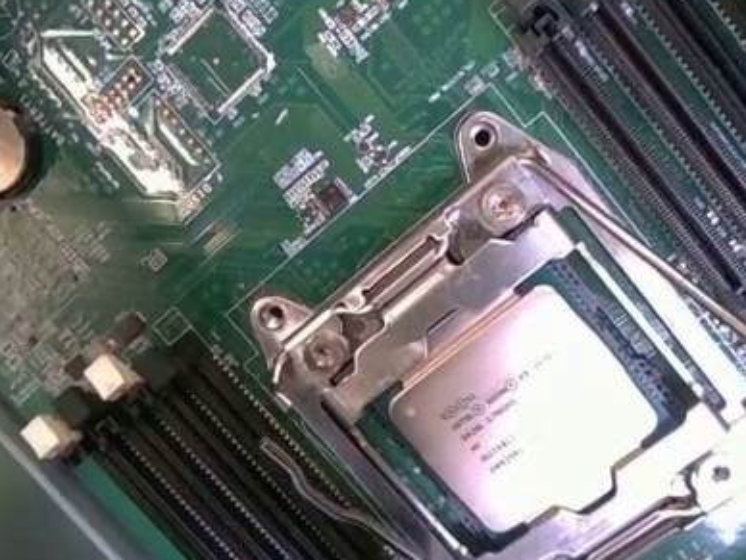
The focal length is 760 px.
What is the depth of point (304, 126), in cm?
15.2
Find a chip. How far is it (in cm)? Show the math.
Pixel: (543, 412)
Edges: (447, 484), (613, 352)
Apparent size = √((613 - 447)² + (484 - 352)²) = 212 px
Actual size ≈ 4.3 cm
Distance from the camera = focal length · actual size / apparent size = 760 · 4.3 / 212 = 15.4 cm
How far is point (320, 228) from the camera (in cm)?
15.7
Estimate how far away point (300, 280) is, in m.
0.161
